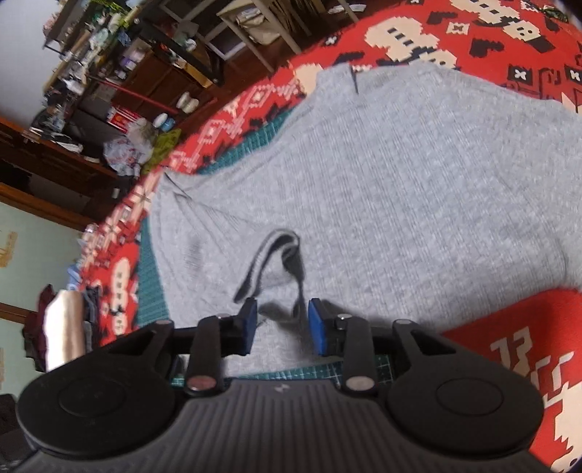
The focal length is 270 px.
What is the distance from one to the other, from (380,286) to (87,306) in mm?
481

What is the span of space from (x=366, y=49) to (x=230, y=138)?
186mm

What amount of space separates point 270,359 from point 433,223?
0.446 feet

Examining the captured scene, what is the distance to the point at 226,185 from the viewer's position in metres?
0.246

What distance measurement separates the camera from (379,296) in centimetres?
14.8

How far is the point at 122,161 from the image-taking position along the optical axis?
1768 millimetres

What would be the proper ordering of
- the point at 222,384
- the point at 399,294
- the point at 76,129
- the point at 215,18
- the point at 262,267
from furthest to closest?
1. the point at 76,129
2. the point at 215,18
3. the point at 262,267
4. the point at 399,294
5. the point at 222,384

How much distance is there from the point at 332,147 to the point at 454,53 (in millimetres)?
154

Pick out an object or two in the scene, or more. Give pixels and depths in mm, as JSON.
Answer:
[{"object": "garment", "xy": [418, 181], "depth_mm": 149}]

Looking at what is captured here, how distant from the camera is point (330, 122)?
0.192 metres

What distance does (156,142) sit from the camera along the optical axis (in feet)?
5.113

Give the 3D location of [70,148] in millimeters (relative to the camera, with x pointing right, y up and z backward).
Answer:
(-1560, 675, -1463)

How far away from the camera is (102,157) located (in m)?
1.740

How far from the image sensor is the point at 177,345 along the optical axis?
0.272 ft

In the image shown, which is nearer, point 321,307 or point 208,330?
point 208,330

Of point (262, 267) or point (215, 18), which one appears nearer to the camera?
point (262, 267)

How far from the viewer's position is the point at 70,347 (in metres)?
0.319

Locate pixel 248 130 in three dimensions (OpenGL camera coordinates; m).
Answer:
(-0.036, 0.122, -0.285)
